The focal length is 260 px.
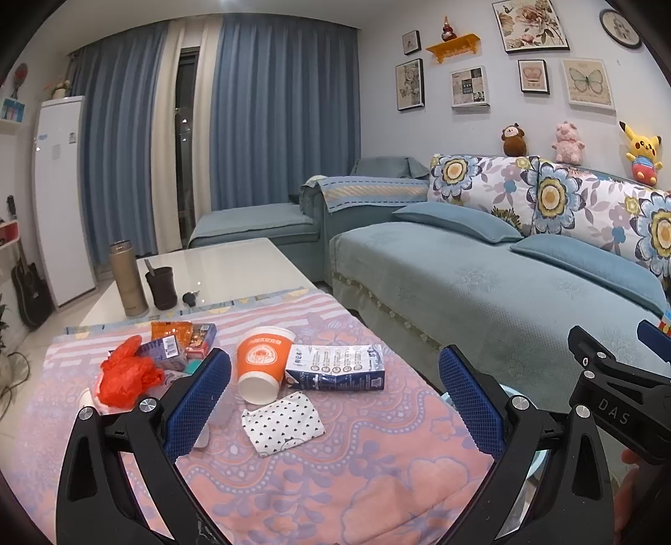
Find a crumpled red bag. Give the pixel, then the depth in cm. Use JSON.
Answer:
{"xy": [128, 373], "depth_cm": 20.0}

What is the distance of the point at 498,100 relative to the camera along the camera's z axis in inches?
40.65

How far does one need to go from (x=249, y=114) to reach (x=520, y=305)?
7.882 ft

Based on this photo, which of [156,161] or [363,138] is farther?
[363,138]

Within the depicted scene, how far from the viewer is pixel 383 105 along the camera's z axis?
1.97 m

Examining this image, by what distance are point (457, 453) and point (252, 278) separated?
654 millimetres

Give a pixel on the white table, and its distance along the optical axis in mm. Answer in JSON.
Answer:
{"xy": [218, 264], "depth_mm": 846}

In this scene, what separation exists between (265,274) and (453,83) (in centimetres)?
171.5

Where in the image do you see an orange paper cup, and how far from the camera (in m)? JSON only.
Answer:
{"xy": [262, 361], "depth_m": 0.311}

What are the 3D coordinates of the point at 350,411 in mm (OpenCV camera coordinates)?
(19, 165, 288)

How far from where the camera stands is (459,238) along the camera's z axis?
921 millimetres

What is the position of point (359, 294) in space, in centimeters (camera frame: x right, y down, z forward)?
(10.4, 7.5, 110.6)

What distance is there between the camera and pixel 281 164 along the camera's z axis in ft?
7.17

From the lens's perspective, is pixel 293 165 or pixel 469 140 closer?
pixel 469 140

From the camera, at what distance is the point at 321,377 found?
0.31 meters

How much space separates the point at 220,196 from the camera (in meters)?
2.08

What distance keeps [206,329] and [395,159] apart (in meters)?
1.88

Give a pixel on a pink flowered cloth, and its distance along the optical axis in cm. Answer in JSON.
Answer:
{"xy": [378, 474], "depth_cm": 20.3}

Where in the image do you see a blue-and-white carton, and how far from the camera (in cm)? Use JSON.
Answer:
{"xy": [336, 368], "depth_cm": 32.6}

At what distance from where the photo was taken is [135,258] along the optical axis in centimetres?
47.7

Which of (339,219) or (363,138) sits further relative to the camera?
(363,138)

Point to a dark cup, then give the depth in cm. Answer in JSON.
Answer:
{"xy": [160, 287], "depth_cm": 51.5}

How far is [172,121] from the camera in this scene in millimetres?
1627
